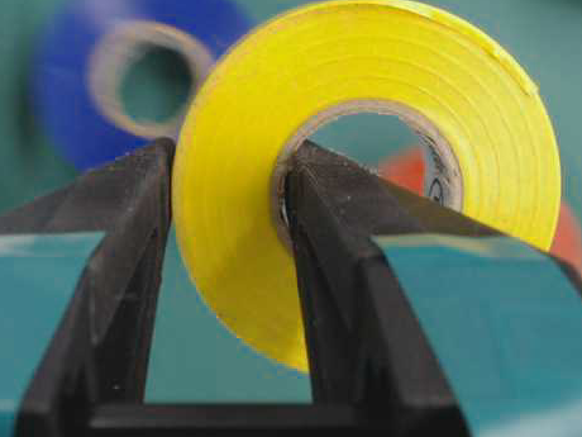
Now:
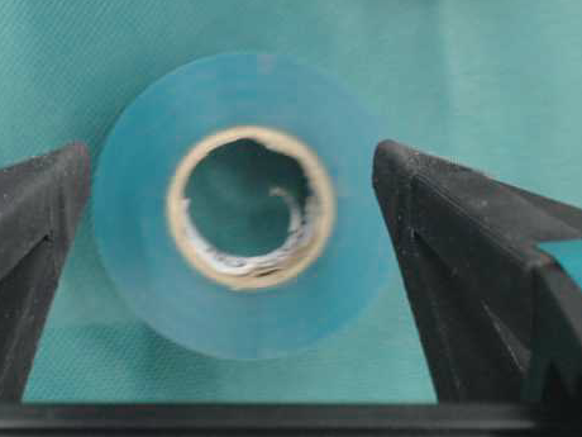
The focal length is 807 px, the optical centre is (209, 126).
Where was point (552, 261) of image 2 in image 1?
on the gripper
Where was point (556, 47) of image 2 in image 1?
out of view
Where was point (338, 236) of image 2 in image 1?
out of view
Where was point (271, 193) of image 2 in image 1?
out of view
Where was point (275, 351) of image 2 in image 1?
out of view
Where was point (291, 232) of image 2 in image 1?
out of view
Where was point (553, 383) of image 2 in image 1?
on the gripper
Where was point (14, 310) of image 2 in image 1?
on the gripper
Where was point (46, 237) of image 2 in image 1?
on the gripper
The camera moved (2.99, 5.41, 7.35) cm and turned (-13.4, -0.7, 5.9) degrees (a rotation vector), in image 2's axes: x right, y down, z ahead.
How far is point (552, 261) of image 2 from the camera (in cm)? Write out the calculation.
Match in image 1: it moves with the camera, so can't triangulate
Depth by eye ≈ 9.4 cm
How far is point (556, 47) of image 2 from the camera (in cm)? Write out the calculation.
Match in image 1: out of view, so can't triangulate
Depth by eye ≈ 20.0 cm
